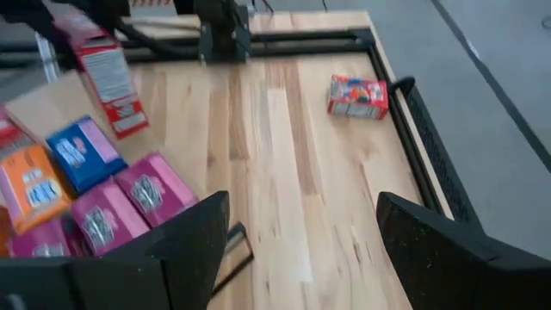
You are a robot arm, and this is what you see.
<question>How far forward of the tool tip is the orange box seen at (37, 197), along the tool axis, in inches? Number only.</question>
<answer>3.9</answer>
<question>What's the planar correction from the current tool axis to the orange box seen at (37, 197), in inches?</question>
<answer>8.1 left / 2.0 down</answer>
